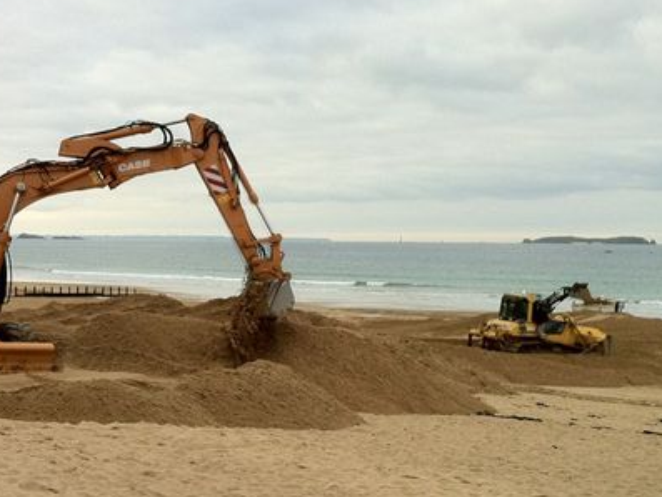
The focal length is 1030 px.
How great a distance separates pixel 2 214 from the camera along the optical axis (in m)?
17.4

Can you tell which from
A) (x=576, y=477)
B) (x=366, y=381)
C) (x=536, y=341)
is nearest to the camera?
(x=576, y=477)

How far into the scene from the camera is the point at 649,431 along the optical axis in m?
15.9

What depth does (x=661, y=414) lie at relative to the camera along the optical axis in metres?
18.3

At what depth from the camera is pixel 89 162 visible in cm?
1773

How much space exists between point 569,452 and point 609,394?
871cm

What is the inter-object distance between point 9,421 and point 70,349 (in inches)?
290

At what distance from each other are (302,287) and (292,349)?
5965 centimetres

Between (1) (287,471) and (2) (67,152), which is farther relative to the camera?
(2) (67,152)

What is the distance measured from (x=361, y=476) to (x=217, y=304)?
14.8 m

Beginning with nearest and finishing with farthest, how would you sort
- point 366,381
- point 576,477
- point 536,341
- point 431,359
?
1. point 576,477
2. point 366,381
3. point 431,359
4. point 536,341

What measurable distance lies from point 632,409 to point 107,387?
10.4 metres

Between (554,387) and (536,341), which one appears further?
(536,341)

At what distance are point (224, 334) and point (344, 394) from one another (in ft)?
11.4

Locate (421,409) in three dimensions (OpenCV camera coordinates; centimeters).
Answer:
(140, 250, 1596)

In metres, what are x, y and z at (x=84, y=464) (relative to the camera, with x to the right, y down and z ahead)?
(-2.29, 2.01, 9.41)

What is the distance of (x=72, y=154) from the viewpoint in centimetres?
1778

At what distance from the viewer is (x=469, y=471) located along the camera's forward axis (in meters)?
11.1

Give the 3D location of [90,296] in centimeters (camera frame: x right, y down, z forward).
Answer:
(-1105, 218, 4680)

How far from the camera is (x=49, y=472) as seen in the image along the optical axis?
8.89m

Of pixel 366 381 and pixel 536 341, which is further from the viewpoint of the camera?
pixel 536 341

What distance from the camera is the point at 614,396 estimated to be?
68.6ft

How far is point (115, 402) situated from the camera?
12299 mm
